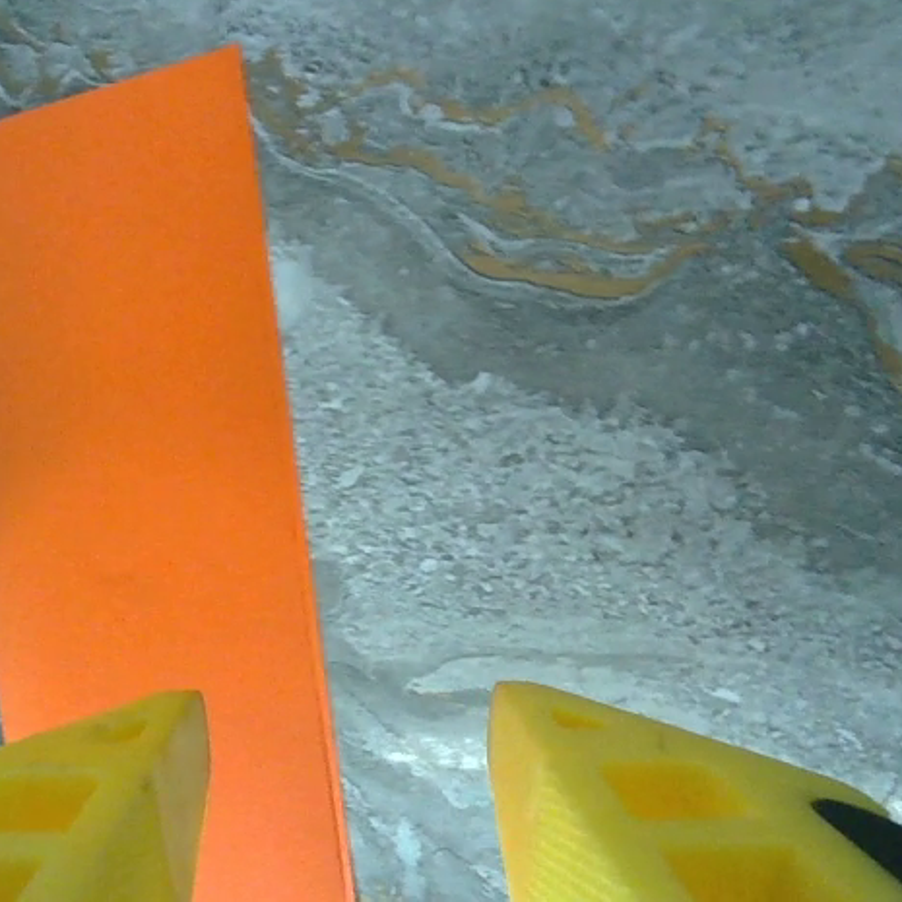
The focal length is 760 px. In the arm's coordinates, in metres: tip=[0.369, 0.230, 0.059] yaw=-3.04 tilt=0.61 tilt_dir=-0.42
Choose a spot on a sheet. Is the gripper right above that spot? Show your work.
Sheet: at (107, 398)
Going straight down, the gripper lands at: (474, 614)
Gap right in the image ≈ -0.082 m
Gap up in the image ≈ 0.033 m
Image right, in the arm's axes = (cos(yaw), sin(yaw)) = (cos(-3.04), sin(-3.04)) = (-0.995, -0.101)
Image up, in the arm's axes = (-sin(yaw), cos(yaw)) = (0.101, -0.995)
Move = gap right × image right + gap up × image up = -0.082 × (-0.995, -0.101) + 0.033 × (0.101, -0.995) = (0.085, -0.025) m
Goal = tip + move = (0.369, 0.230) + (0.085, -0.025) = (0.454, 0.205) m
Distance to move = √(0.085² + (-0.025)²) = 0.089 m
Lined up (within 0.02 m)? 0.089 ≥ 0.02, so no
